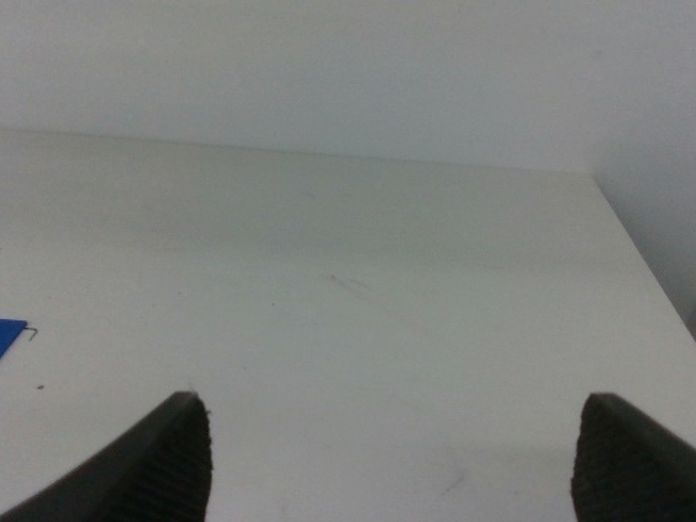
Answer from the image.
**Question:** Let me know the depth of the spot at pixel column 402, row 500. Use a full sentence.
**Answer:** In this image, the depth of the spot at pixel column 402, row 500 is roughly 0.296 meters.

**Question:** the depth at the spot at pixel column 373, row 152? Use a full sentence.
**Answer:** From where the picture was taken, the spot at pixel column 373, row 152 is about 0.638 meters away.

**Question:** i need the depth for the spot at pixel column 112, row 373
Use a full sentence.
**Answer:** The range from the camera to the spot at pixel column 112, row 373 is 0.358 meters.

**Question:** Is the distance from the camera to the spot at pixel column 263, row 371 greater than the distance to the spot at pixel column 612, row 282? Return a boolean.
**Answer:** false

